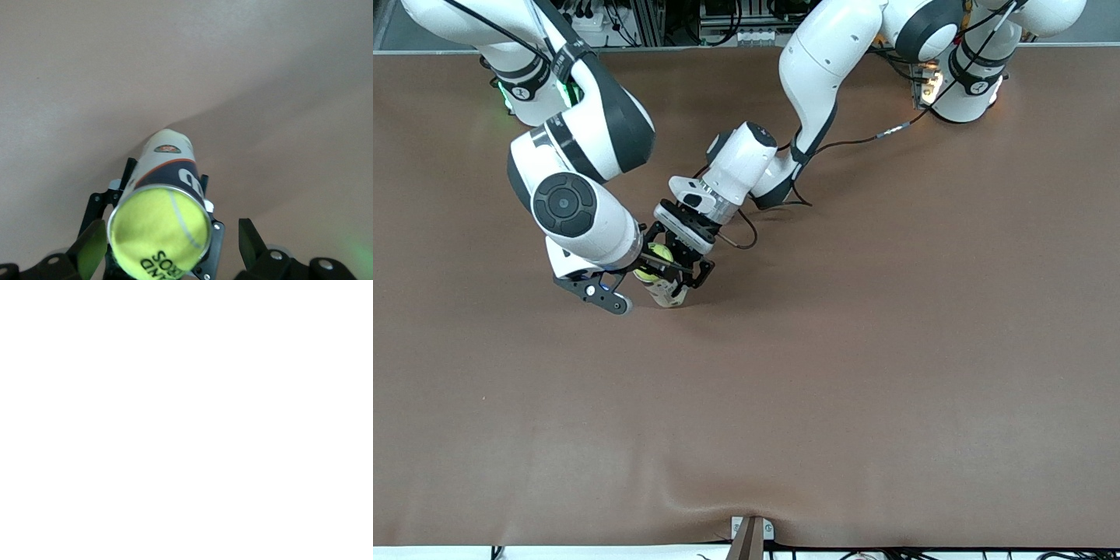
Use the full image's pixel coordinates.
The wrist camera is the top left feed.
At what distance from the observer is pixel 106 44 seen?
0.311 metres

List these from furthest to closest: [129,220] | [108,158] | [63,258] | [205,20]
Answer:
[108,158] > [205,20] > [129,220] > [63,258]

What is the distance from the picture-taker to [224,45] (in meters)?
0.323

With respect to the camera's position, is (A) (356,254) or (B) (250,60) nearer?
(B) (250,60)

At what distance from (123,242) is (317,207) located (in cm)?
39.7

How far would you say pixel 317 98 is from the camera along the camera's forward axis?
356 millimetres

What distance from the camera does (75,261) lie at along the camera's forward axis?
0.364 feet

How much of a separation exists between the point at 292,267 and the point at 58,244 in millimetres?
427

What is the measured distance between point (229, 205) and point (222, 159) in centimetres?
8.9

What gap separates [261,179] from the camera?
15.40 inches

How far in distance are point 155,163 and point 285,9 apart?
288 millimetres

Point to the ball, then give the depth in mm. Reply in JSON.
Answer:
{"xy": [160, 233], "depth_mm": 148}

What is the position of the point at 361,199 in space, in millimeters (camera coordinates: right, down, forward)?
(327, 110, 420)

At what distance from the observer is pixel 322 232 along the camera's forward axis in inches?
17.20

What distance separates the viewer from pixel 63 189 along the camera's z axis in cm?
36.8

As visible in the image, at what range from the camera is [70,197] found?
373mm

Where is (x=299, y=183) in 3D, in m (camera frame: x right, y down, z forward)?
(0.199, 0.077, 0.400)

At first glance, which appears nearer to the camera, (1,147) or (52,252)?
(1,147)
